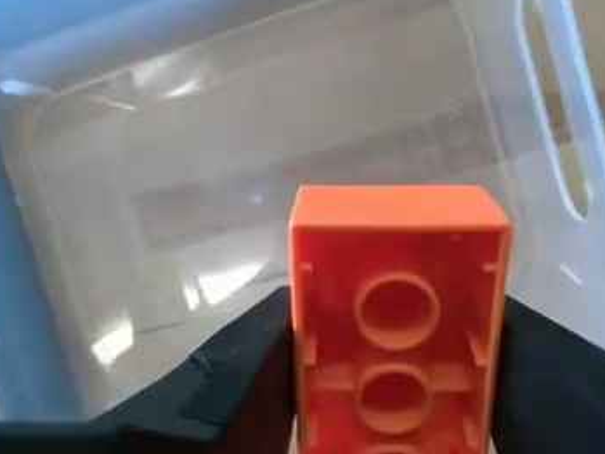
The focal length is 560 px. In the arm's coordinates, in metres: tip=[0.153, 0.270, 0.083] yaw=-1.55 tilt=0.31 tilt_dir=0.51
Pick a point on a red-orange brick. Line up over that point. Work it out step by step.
Red-orange brick: at (397, 309)
Where the gripper would land: (393, 316)
Offset right in the picture ≈ 0.002 m
Offset up in the picture ≈ 0.007 m
Picture right, in the arm's axes = (cos(yaw), sin(yaw)) = (cos(-1.55), sin(-1.55)) = (0.021, -1.000)
Picture up, in the arm's axes = (-sin(yaw), cos(yaw)) = (1.000, 0.021)
Move = offset right · picture right + offset up · picture up = 0.002 · (0.021, -1.000) + 0.007 · (1.000, 0.021) = (0.007, -0.002) m
New position = tip + move = (0.153, 0.270) + (0.007, -0.002) = (0.160, 0.268) m
Length of the move = √(0.007² + (-0.002)²) = 0.007 m
Lined up to begin with (within 0.02 m)? 0.007 < 0.02, so yes
